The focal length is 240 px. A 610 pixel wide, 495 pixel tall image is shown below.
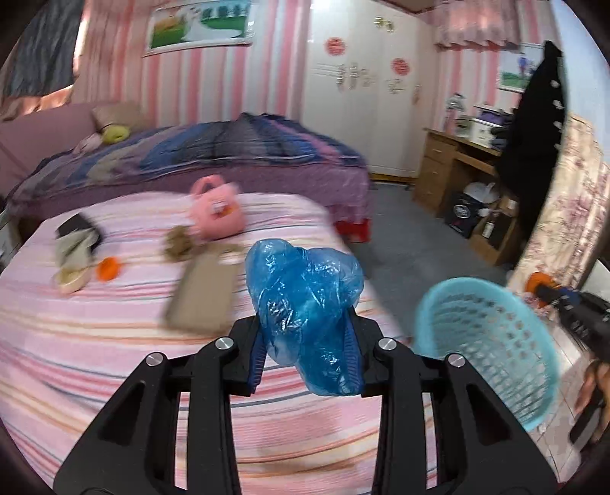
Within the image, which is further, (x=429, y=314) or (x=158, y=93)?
(x=158, y=93)

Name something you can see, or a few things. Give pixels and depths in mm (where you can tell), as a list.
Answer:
- basket [492,343]: 279 mm
- crumpled blue bag [300,289]: 97 mm
- striped bed [95,343]

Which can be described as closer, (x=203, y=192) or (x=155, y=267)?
(x=155, y=267)

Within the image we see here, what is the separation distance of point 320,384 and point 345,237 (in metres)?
1.02

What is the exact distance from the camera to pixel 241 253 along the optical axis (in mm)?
311

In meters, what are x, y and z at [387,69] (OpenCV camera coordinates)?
(0.865, -1.808, 1.862)

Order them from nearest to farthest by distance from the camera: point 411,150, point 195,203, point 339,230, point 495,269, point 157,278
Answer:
point 157,278
point 195,203
point 339,230
point 495,269
point 411,150

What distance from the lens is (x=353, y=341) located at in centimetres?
8.1

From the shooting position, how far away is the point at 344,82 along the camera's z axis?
1878 millimetres

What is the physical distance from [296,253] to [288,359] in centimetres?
5.0

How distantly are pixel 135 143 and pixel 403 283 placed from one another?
1718mm

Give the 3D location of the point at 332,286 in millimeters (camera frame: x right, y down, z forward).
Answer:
(12, 19, 101)

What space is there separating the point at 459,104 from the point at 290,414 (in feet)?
7.82

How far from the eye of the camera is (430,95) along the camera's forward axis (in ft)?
6.82

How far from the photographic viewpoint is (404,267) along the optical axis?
1.18 m

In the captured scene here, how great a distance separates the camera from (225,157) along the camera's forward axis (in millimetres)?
823

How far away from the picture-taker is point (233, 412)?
0.14 metres

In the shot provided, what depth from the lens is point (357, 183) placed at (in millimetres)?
936
